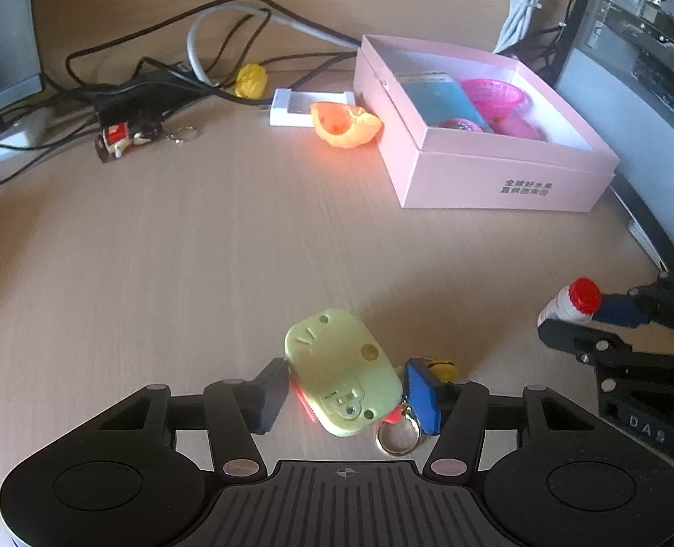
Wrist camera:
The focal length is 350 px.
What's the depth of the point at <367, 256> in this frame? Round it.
Depth: 22cm.
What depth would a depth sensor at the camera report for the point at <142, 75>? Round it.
Somewhere near 32cm.
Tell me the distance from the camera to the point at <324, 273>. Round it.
21cm, roughly.
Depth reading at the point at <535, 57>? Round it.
Depth: 36cm.
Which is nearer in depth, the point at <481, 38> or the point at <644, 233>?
The point at <644, 233> is nearer.
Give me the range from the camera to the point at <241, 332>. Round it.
Maybe 19cm.
